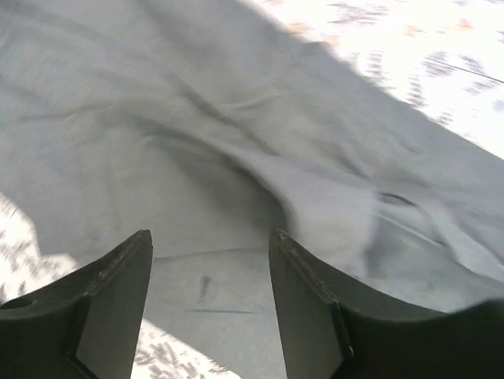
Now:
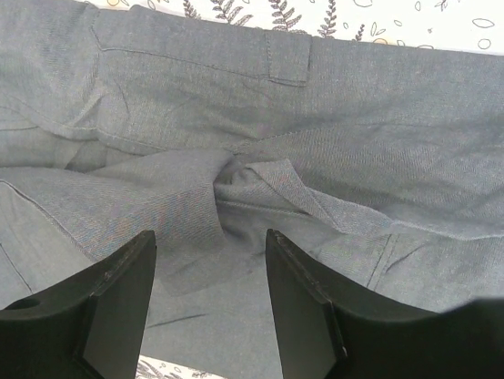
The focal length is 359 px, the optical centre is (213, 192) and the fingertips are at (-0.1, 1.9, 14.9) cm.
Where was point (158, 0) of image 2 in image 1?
[333, 46]
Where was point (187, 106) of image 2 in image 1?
[330, 131]
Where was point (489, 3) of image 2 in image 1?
out of view
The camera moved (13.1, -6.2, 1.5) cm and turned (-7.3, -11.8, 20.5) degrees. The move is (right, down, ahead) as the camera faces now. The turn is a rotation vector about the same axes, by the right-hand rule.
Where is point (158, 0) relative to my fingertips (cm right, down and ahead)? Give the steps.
Match in image 1: (333, 46)
Lens distortion: small
With the camera's turn undone = (333, 46) rotated by (7.3, 11.8, -20.5) degrees = (353, -79)
Shift in x = 353 − 158 = 195 px
Pixels from centre = 353 − 213 = 140 px
Depth = (focal length × move right − pixels from centre × move ahead) / shift = (359 × 13.1 − 140 × 1.5) / 195 = (4702.9 − 210) / 195 = 4492.9 / 195 = 23.0 cm
Right of the camera = (x − centre x) × depth / focal length = (158 − 213) × 23.0 / 359 = -3.5 cm
Down from the camera = (y − centre y) × depth / focal length = (0 − 192) × 23.0 / 359 = -12.3 cm
Offset = (right, down, depth) − fingertips = (-3.5, -12.3, 23.0) − (-0.1, 1.9, 14.9) = (-3.4, -14.2, 8.1) cm
Between the fingers? no
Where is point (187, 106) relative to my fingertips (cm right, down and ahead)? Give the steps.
Match in image 1: (330, 131)
Lens distortion: small
With the camera's turn undone = (330, 131) rotated by (7.3, 11.8, -20.5) degrees = (381, 19)
Shift in x = 381 − 187 = 194 px
Pixels from centre = 381 − 213 = 168 px
Depth = (focal length × move right − pixels from centre × move ahead) / shift = (359 × 13.1 − 168 × 1.5) / 194 = (4702.9 − 252) / 194 = 4450.9 / 194 = 22.9 cm
Right of the camera = (x − centre x) × depth / focal length = (187 − 213) × 22.9 / 359 = -1.7 cm
Down from the camera = (y − centre y) × depth / focal length = (106 − 192) × 22.9 / 359 = -5.5 cm
Offset = (right, down, depth) − fingertips = (-1.7, -5.5, 22.9) − (-0.1, 1.9, 14.9) = (-1.6, -7.4, 8.0) cm
Between the fingers? no
